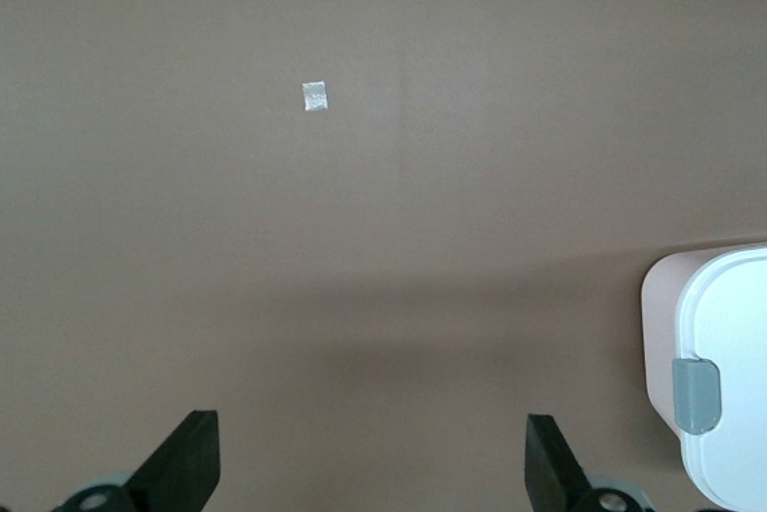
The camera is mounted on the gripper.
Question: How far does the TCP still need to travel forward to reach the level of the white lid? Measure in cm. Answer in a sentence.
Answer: It's 27.1 cm.

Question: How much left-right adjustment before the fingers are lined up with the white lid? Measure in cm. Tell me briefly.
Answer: Close to 30.5 cm to the right.

